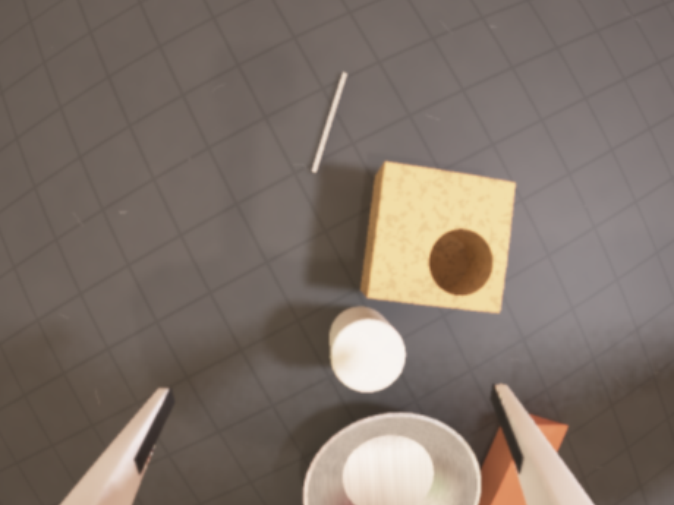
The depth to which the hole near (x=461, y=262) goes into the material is 2 inches.
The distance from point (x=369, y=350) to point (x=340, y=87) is 6 inches.
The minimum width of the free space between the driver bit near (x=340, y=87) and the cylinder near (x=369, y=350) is 3 inches.
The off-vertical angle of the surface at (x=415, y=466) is 90 degrees.
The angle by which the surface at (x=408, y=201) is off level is 0 degrees.
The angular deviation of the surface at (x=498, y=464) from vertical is 0 degrees.
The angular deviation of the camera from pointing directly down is 1 degree.
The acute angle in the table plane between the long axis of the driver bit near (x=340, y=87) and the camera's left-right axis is 74 degrees.
